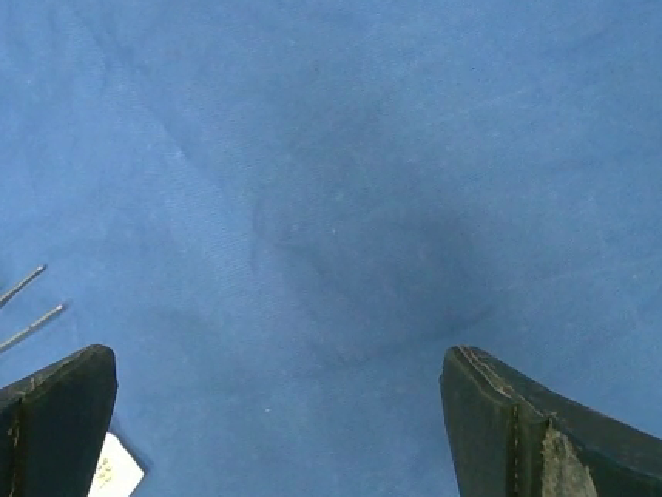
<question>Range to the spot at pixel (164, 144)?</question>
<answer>It's roughly 9.9 inches from the lens.</answer>
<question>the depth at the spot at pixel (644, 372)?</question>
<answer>It's about 8.4 inches away.</answer>
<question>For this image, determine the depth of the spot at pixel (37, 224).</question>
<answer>The camera is 10.3 inches from the spot at pixel (37, 224).</answer>
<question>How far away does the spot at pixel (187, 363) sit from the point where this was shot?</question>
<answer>About 9.7 inches.</answer>
